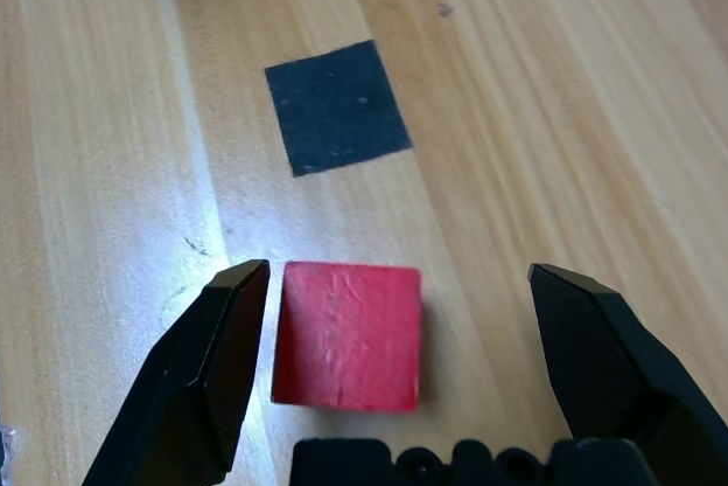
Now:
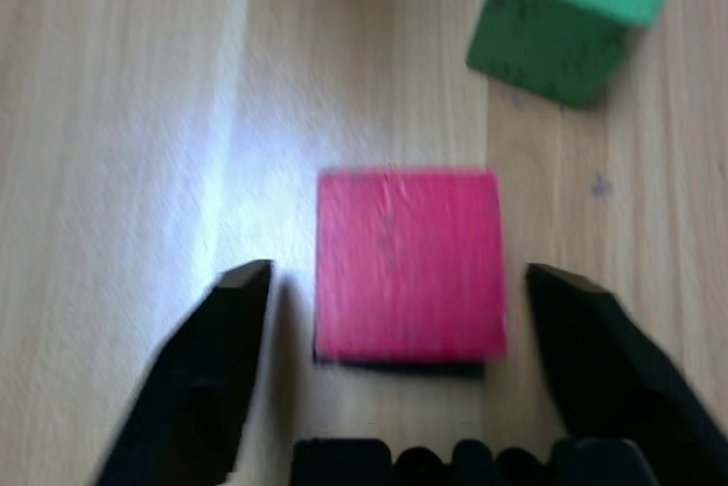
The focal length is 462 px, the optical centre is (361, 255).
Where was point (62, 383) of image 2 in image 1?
[128, 251]
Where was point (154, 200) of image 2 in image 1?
[155, 120]
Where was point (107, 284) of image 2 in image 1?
[139, 181]
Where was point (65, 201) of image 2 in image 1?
[90, 141]
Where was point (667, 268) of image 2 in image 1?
[513, 49]
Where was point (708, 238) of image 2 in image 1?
[531, 25]
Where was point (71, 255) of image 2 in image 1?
[106, 172]
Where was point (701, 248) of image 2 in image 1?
[529, 31]
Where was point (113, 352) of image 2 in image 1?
[158, 220]
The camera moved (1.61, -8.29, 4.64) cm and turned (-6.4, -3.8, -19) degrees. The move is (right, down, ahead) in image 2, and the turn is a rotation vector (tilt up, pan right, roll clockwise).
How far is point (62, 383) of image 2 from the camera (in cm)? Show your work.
In image 1: (128, 251)
Lens distortion: small
Corrected for the turn = (128, 251) rotated by (6.4, 3.8, 19) degrees = (183, 131)
Parallax in y = 131 - 383 = -252 px
Pixels from centre = 131 - 255 = -124 px
Depth = (focal length * move down - pixels from centre * move ahead) / parallax = (462 * (-8.29) - (-124) * 4.64) / (-252) = (-3829.98 - (-575.36)) / (-252) = -3254.62 / (-252) = 12.9 cm
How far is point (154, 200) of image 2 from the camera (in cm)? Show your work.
In image 1: (155, 120)
Lens distortion: small
Corrected for the turn = (155, 120) rotated by (6.4, 3.8, 19) degrees = (246, 9)
Parallax in y = 9 - 200 = -191 px
Pixels from centre = 9 - 255 = -246 px
Depth = (focal length * move down - pixels from centre * move ahead) / parallax = (462 * (-8.29) - (-246) * 4.64) / (-191) = (-3829.98 - (-1141.44)) / (-191) = -2688.54 / (-191) = 14.1 cm
